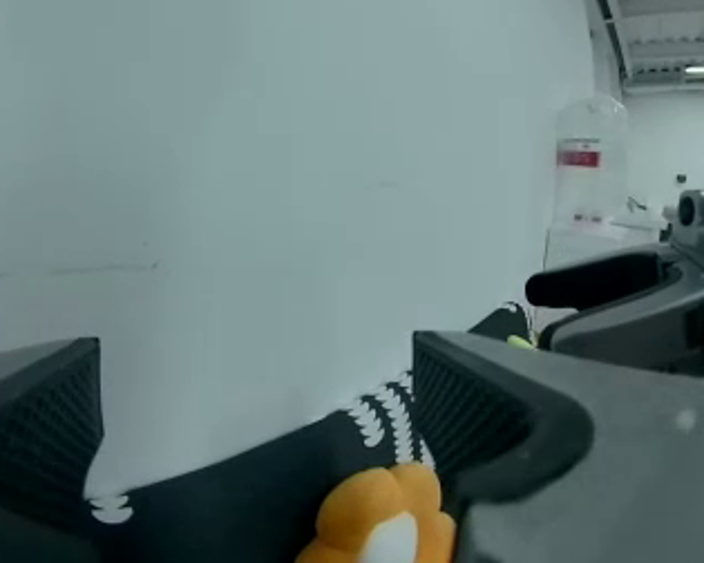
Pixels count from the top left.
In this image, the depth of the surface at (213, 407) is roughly 400 mm.
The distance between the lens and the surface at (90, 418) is 71 mm.
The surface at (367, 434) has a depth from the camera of 562 mm.
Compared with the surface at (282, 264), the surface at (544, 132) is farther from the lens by 659 mm.
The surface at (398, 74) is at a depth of 468 mm.
